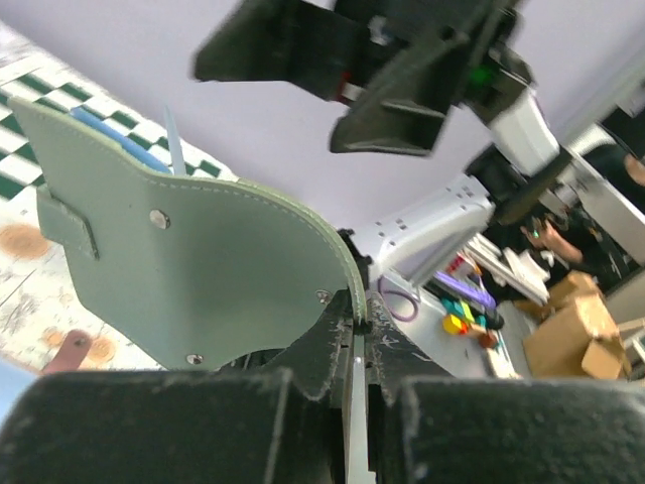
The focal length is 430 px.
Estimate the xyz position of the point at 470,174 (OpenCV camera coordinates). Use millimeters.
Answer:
(204, -92, 582)

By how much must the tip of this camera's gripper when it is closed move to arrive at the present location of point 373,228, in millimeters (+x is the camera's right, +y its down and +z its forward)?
(54, -38, 402)

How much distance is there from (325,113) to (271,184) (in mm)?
173

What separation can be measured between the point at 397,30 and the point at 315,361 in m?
0.218

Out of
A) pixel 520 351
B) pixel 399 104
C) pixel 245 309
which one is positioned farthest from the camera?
pixel 520 351

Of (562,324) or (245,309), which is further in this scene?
(562,324)

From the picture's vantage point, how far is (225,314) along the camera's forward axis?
164 mm

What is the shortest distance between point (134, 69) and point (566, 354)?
3115 mm

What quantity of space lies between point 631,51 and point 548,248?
2.723 feet

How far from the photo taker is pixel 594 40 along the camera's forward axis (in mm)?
671

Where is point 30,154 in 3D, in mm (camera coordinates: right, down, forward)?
(-351, -105, 557)

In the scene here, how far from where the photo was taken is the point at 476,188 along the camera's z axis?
567 mm

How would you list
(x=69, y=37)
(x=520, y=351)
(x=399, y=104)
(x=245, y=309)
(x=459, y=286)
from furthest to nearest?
(x=520, y=351), (x=459, y=286), (x=69, y=37), (x=399, y=104), (x=245, y=309)

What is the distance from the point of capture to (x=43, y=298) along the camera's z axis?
434mm

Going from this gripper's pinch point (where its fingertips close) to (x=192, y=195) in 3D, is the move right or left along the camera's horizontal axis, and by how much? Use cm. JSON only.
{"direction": "left", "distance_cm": 5.2}

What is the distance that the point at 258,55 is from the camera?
0.257 m

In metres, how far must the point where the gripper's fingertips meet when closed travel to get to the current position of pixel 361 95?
0.100

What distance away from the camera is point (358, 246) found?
0.535 meters

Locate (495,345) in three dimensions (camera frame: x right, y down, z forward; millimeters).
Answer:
(384, 230, 927)

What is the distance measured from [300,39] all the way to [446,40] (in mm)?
106

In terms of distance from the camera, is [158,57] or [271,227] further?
[158,57]

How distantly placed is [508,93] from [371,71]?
0.460ft

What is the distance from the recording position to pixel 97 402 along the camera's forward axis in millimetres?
34

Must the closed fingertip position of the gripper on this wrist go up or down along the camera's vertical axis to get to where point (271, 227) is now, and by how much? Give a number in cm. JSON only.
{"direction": "up", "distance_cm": 2.5}

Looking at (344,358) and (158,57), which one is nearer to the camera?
(344,358)

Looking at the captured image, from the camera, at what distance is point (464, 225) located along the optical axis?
569 mm

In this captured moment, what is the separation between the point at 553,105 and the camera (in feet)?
2.396
